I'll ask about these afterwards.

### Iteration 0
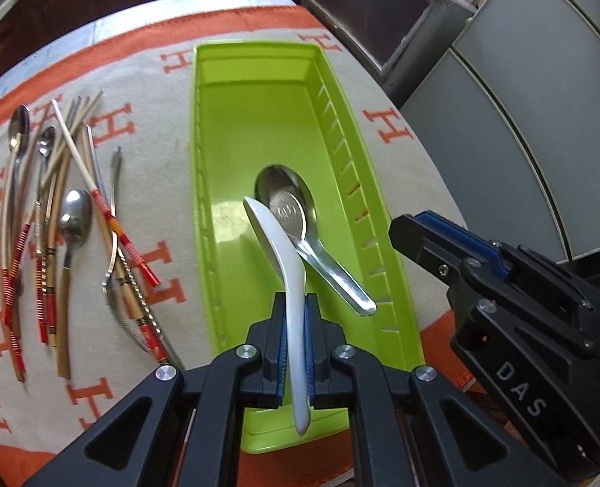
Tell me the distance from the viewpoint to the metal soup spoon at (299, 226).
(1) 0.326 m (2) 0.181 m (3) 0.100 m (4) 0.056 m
2
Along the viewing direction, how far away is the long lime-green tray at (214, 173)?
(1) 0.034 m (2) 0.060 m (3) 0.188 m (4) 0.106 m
3
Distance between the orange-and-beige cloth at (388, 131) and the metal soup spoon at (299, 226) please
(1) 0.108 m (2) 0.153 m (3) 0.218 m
2

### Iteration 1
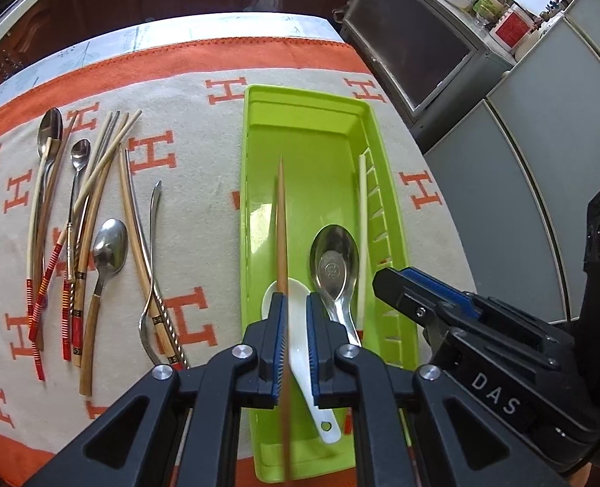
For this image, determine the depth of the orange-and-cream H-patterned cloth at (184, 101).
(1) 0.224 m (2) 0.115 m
1
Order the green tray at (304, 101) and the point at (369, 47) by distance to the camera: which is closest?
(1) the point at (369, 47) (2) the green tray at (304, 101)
2

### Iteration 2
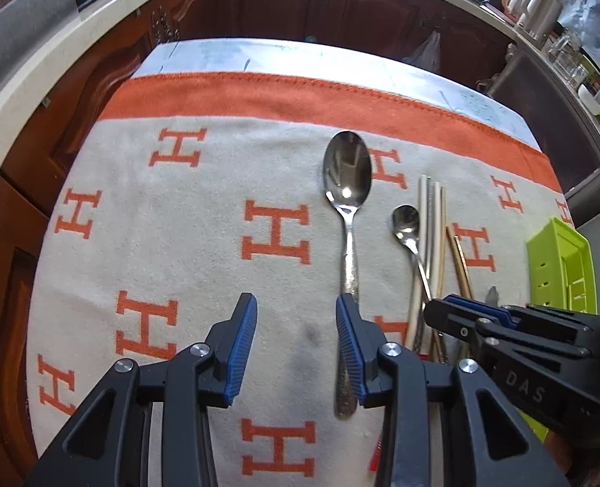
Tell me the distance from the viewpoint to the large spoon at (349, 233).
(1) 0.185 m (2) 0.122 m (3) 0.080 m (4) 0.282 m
1
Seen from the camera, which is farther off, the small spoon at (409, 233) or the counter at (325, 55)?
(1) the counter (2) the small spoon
1
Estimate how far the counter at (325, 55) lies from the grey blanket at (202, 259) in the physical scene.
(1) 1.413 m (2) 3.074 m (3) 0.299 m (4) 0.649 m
3
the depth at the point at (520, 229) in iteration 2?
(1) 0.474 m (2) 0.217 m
2
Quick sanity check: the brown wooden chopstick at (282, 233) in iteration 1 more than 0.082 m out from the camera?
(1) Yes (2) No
1

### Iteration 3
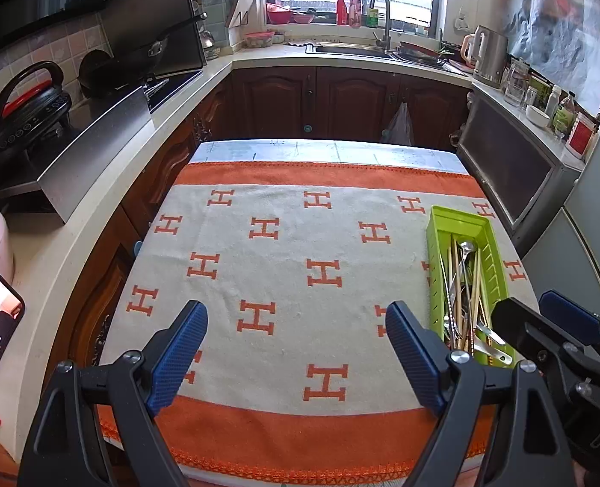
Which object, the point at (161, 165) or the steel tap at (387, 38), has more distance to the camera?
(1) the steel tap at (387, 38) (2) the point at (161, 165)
1
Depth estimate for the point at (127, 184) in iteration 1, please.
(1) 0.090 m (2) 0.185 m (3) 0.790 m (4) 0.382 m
2
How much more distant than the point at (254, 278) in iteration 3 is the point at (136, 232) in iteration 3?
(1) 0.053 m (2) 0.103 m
2
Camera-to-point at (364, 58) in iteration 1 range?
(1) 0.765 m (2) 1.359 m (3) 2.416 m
1
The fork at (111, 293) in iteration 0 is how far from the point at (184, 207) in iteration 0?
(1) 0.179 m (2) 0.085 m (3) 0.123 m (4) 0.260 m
2
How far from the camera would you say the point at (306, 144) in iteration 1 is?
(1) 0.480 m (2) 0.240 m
2
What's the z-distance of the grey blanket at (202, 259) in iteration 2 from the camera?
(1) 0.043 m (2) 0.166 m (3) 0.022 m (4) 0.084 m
2
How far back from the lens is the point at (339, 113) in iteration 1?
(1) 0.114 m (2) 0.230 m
2
